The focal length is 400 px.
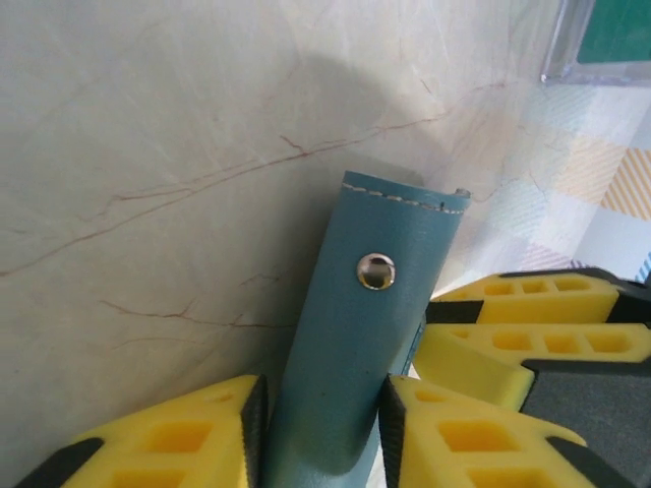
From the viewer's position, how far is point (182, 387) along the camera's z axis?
0.084 m

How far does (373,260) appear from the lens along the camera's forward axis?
7.2 centimetres

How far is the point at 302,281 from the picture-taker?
100 millimetres

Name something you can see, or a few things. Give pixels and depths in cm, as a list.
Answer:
- metal snap stud [375,270]: 7.2 cm
- card holder [356,336]: 7.6 cm

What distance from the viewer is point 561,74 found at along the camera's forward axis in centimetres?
16.2

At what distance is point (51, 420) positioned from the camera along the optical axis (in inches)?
2.52

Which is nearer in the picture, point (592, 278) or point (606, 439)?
point (606, 439)

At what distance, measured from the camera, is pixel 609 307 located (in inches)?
5.04

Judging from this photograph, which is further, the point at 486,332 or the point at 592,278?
the point at 592,278

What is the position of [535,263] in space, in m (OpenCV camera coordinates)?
(0.188, 0.016, 0.346)

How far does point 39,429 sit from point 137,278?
29mm

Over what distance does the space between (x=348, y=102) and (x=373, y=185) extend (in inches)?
0.96

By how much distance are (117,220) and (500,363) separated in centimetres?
9.5

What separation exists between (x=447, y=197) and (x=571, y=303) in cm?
8.9

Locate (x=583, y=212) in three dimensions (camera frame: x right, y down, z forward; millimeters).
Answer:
(294, -36, 441)

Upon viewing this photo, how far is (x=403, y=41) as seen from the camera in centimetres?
8.9

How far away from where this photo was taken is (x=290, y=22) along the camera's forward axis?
0.066 metres

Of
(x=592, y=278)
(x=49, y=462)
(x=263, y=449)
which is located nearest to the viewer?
(x=49, y=462)
